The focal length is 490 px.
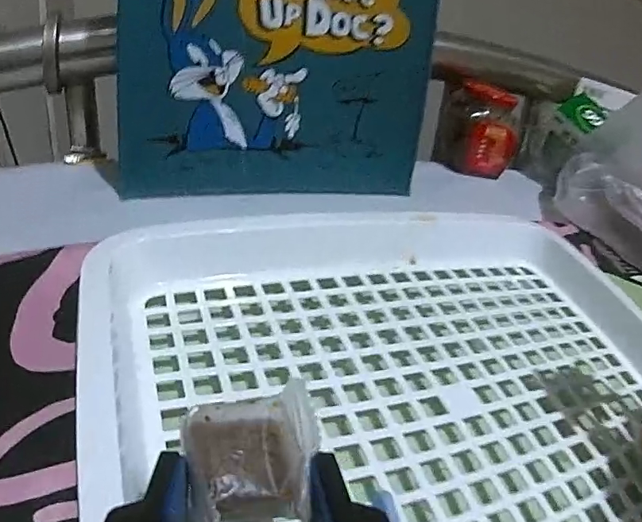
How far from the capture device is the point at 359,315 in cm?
25.2

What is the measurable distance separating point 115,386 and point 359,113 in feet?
1.054

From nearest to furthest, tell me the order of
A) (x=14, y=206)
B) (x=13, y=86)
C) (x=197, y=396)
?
(x=197, y=396), (x=14, y=206), (x=13, y=86)

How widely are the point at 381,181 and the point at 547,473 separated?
0.304 meters

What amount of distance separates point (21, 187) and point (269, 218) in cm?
25.4

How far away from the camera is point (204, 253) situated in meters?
0.257

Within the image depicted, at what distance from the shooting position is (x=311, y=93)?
38.9 cm

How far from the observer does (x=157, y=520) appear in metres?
0.081

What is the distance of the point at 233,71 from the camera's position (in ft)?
1.182

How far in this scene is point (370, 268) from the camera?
29.3 centimetres

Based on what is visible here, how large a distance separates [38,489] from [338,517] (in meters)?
0.129

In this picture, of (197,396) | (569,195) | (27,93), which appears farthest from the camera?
(27,93)

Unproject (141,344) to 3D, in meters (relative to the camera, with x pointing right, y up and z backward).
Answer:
(-0.081, -0.037, -0.210)

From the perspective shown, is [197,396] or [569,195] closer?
[197,396]

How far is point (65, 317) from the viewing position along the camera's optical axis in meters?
0.229

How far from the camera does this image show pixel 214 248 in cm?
25.8

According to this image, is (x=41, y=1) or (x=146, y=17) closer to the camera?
(x=146, y=17)

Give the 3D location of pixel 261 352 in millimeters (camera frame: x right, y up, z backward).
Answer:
(-27, -41, -218)

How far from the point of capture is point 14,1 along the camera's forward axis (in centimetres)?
55.9

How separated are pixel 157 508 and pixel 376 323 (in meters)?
0.176

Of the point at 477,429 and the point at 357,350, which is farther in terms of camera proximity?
the point at 357,350

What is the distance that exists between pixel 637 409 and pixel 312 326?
0.628 feet

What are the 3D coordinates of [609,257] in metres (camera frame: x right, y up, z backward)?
(0.276, 0.014, -0.408)
